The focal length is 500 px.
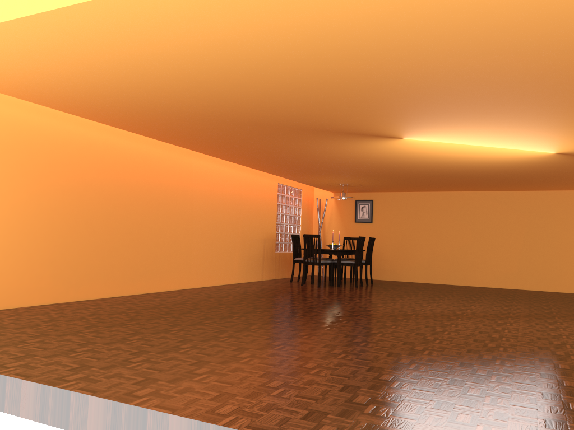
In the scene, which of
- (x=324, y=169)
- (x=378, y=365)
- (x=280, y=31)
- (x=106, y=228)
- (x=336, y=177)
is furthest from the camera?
(x=336, y=177)

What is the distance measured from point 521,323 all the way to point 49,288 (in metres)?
4.41

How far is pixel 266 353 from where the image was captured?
298 centimetres

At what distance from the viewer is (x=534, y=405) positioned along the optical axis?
2.17m

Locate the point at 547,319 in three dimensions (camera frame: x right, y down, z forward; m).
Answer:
(2.59, 1.04, 4.93)

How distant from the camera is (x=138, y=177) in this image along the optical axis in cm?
571

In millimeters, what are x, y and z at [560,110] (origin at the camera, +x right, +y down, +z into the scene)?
(2015, -771, 3666)

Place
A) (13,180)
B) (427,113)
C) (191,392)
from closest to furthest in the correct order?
(191,392) < (427,113) < (13,180)

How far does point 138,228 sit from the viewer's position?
5.72 meters

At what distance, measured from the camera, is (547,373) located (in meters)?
2.73

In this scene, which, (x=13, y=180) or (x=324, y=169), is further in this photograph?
(x=324, y=169)

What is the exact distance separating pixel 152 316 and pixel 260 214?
4.25 metres

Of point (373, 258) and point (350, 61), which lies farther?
point (373, 258)

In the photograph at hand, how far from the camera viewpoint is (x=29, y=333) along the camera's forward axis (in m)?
3.27

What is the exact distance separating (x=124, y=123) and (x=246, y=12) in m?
2.70

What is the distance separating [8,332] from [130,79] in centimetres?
186

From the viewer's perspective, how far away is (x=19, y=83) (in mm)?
3511

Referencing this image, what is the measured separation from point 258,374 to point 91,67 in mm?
2129

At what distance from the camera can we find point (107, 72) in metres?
3.20

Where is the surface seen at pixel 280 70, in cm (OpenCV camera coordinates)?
(-4, -88, 304)

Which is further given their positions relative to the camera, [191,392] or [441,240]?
[441,240]

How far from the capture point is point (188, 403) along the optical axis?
201 cm

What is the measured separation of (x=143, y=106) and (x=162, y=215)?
2295 mm
